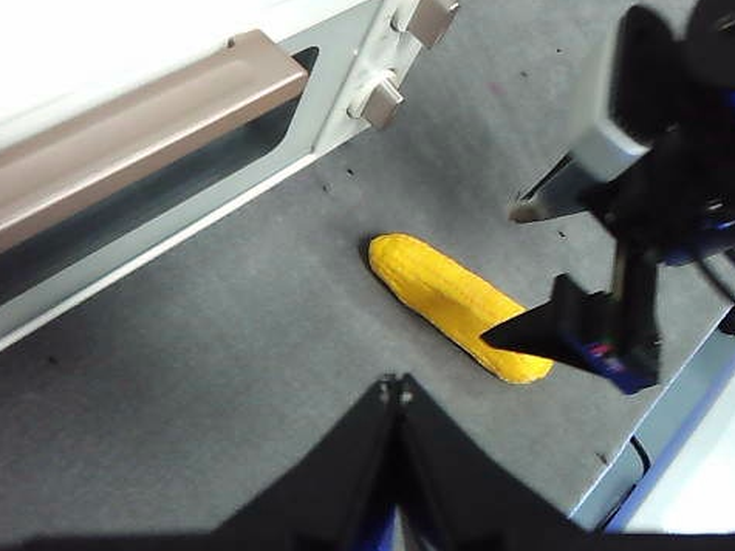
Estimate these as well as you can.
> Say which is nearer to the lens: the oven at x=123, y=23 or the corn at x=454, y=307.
The oven
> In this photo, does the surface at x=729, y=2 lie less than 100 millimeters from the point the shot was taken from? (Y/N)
N
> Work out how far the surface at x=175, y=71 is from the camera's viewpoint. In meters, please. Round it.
0.24 meters
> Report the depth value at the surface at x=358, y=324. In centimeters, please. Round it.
43 centimeters
